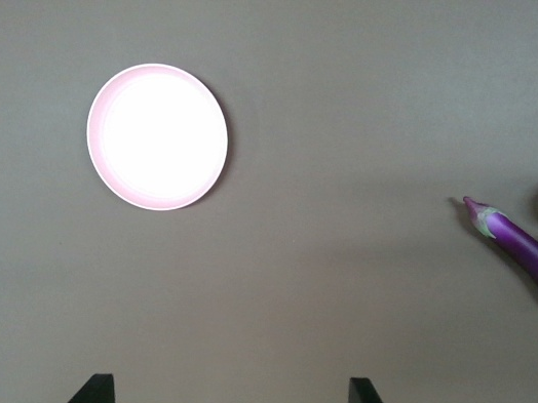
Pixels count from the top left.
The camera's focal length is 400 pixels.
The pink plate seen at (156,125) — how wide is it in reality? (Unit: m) 0.197 metres
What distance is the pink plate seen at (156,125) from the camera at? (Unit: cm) 56.5 centimetres
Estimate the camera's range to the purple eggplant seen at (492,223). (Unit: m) 0.556 metres
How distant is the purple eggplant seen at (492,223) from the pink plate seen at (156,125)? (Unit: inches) 19.5 inches
